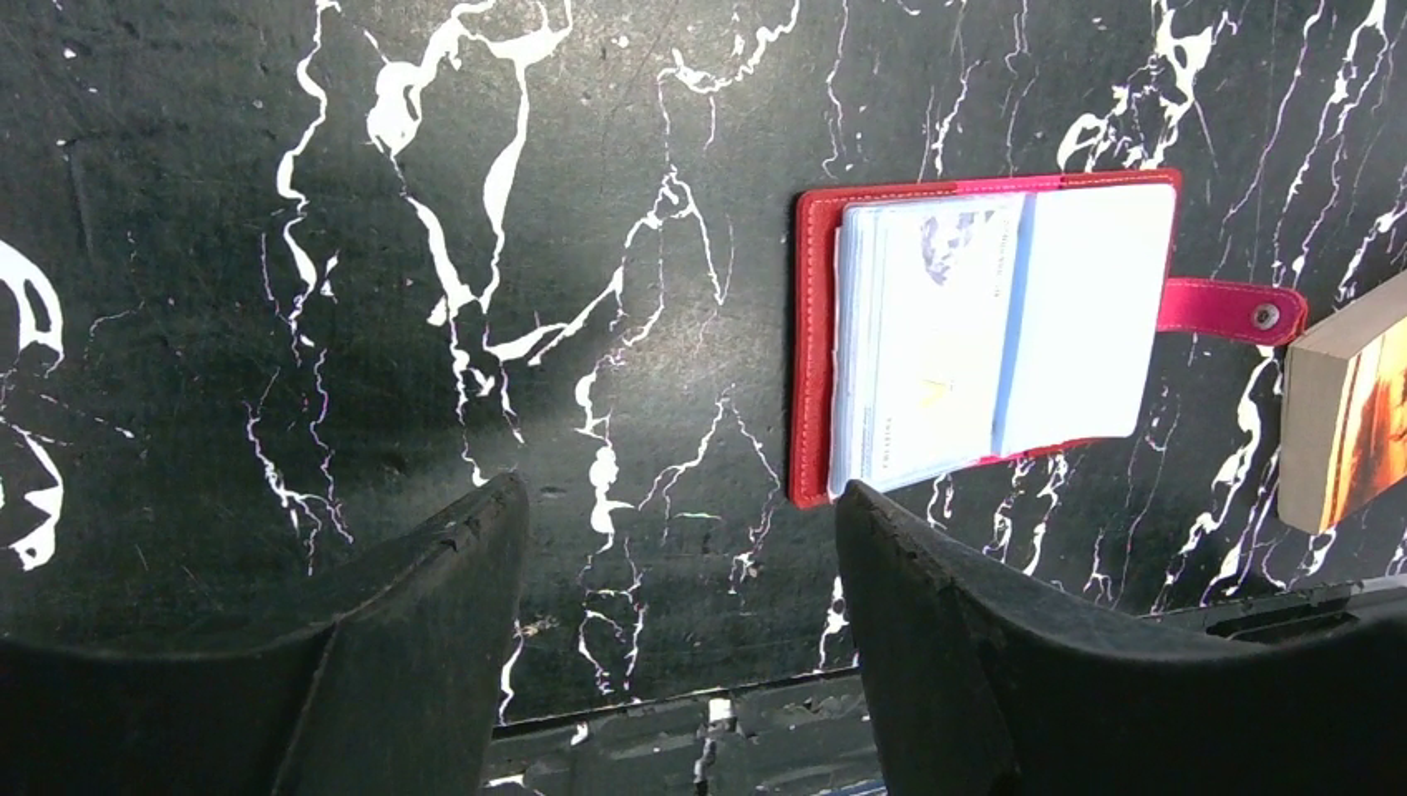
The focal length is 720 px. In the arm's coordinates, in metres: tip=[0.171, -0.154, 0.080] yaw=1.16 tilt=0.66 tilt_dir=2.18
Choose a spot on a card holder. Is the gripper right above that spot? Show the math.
Card holder: at (1248, 314)
Spot straight below the gripper: (593, 396)
Offset right in the image ≈ 0.242 m
Offset up in the image ≈ 0.012 m
Image right, in the arm's axes = (cos(yaw), sin(yaw)) = (cos(1.16), sin(1.16)) = (0.399, 0.917)
Image up, in the arm's axes = (-sin(yaw), cos(yaw)) = (-0.917, 0.399)
Move = offset right · image right + offset up · image up = 0.242 · (0.399, 0.917) + 0.012 · (-0.917, 0.399) = (0.086, 0.227) m
Target = tip + move = (0.171, -0.154) + (0.086, 0.227) = (0.257, 0.073) m
Distance to move = √(0.086² + 0.227²) = 0.243 m
Lined up (within 0.02 m)? 0.243 ≥ 0.02, so no
